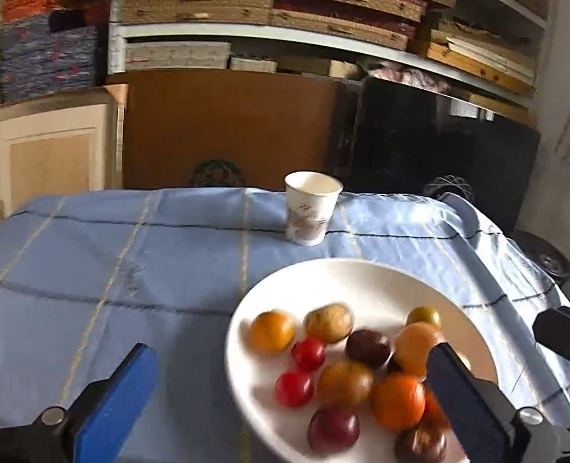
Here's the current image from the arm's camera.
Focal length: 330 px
Q: Which one is more in the foreground, the spot at (519, 89) or the paper cup at (311, 214)?
A: The paper cup at (311, 214).
Q: Which one is more in the foreground, the spot at (159, 130) or the worktop at (82, 289)?
A: The worktop at (82, 289).
Q: Which one is more in the foreground, the white plate at (350, 278) or the spot at (35, 382)?
A: The spot at (35, 382).
Q: Which one is more in the foreground, the spot at (100, 251) or the spot at (83, 334)?
A: The spot at (83, 334).
Q: Depth reading at the spot at (84, 58)?
A: Roughly 101.2 cm.
Q: If I'm looking through this camera, how far away is the spot at (370, 2)?
A: Roughly 97.9 cm.
